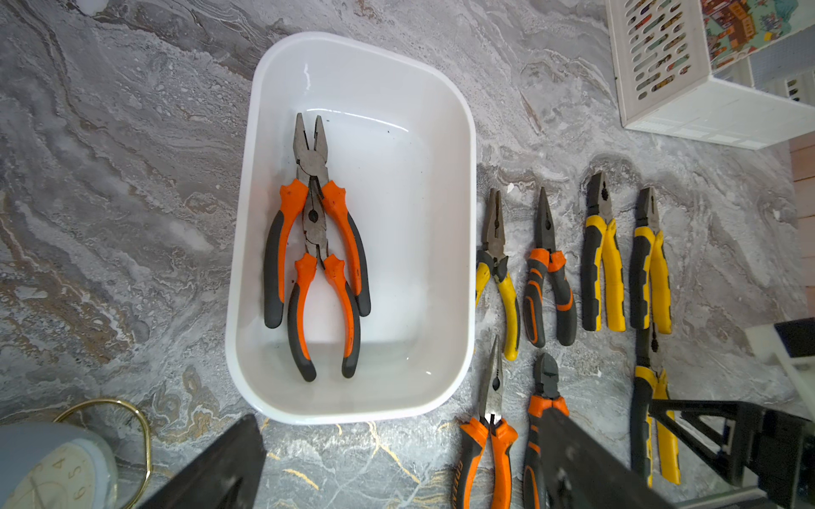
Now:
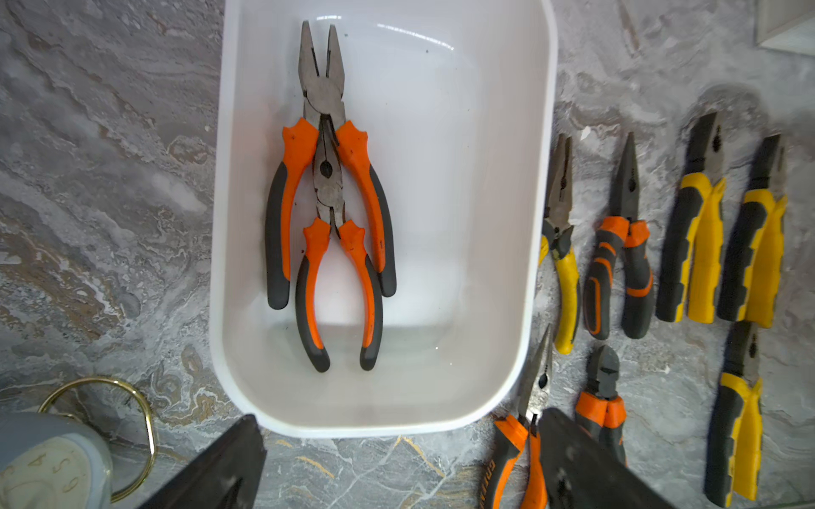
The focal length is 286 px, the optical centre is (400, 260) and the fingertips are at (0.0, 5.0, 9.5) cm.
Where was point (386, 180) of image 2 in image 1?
[361, 223]
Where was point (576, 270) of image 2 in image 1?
[514, 291]
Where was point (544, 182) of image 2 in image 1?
[476, 223]
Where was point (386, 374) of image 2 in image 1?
[363, 383]
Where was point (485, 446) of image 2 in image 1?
[454, 451]
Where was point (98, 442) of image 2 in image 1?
[106, 451]
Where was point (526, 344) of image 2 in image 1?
[472, 349]
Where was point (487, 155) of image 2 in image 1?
[437, 204]
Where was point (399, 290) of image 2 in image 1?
[373, 311]
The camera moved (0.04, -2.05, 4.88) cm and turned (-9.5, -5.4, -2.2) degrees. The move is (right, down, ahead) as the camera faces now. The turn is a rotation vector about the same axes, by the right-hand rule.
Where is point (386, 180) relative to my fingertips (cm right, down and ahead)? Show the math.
Same point in image 1: (361, 223)
Lens distortion: small
Corrected for the turn = (361, 223) rotated by (9.5, 5.4, 2.2) degrees = (390, 173)
Parallax in y = 173 - 180 = -7 px, too small to triangulate
Estimated depth ≈ 20.3 cm
Right of the camera ≈ -1.0 cm
Down from the camera ≈ -5.3 cm
From the fingertips = (right, down, depth) - fingertips = (-1.0, -5.3, 20.3) - (0.0, 5.0, 9.5) = (-1.0, -10.3, 10.8) cm
Between the fingers? no
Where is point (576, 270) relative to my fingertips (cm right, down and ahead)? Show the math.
Same point in image 1: (514, 291)
Lens distortion: small
Corrected for the turn = (514, 291) rotated by (9.5, 5.4, 2.2) degrees = (545, 249)
Parallax in x = 545 - 576 = -31 px
Pixels from centre = 545 - 400 = 145 px
Depth = (focal length * move right - pixels from centre * move ahead) / parallax = (286 * 0.04 - 145 * 4.88) / (-31) = (11.44 - 707.6) / (-31) = -696.16 / (-31) = 22.5 cm
Right of the camera = (x - centre x) * depth / focal length = (576 - 400) * 22.5 / 286 = 13.8 cm
Down from the camera = (y - centre y) * depth / focal length = (270 - 260) * 22.5 / 286 = 0.8 cm
From the fingertips = (right, down, depth) - fingertips = (13.8, 0.8, 22.5) - (0.0, 5.0, 9.5) = (13.8, -4.2, 13.0) cm
Between the fingers? no
